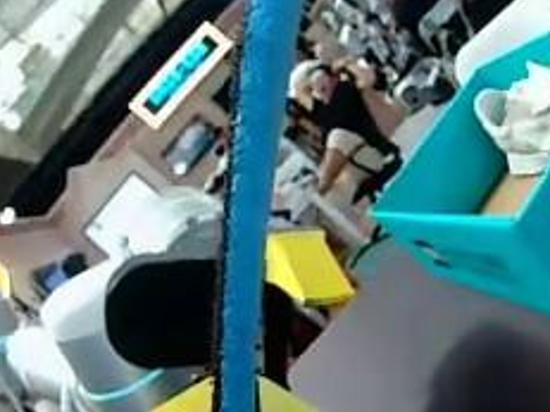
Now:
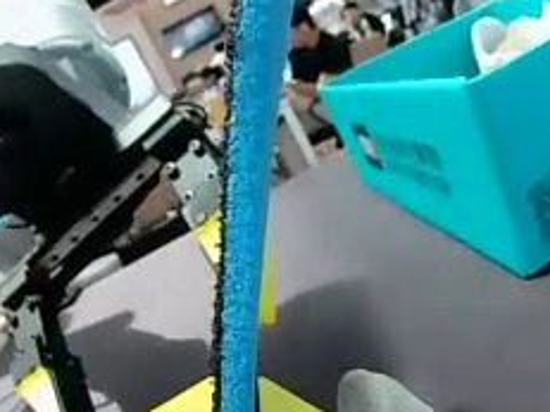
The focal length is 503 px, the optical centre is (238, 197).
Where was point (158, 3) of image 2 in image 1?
[147, 131]
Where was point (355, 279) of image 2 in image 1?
[460, 361]
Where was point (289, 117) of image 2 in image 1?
[321, 204]
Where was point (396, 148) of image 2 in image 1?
[460, 256]
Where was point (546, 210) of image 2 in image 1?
out of view
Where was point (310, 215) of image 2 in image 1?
[398, 317]
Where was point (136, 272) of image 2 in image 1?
hidden
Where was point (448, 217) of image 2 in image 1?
[521, 296]
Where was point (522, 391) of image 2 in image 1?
out of view
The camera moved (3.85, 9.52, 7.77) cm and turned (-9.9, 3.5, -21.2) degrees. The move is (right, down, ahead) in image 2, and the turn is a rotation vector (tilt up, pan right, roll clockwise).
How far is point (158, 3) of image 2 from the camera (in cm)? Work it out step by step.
Same point in image 1: (147, 131)
Lens distortion: too large to triangulate
Depth by eye ≈ 685.6 cm
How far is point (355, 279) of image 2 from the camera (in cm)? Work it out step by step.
Same point in image 1: (460, 361)
Lens distortion: too large to triangulate
Depth by eye ≈ 42.9 cm
